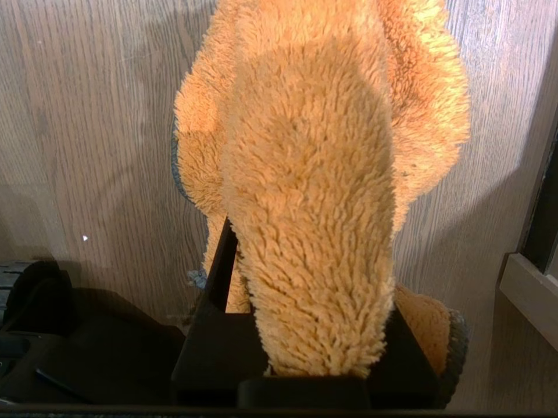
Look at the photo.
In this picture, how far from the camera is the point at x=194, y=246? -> 50.6 centimetres
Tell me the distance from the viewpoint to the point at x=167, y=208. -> 48.2 centimetres
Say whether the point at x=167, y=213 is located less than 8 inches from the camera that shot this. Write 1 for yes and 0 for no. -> 0
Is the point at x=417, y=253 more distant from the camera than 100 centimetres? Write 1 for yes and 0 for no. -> 0
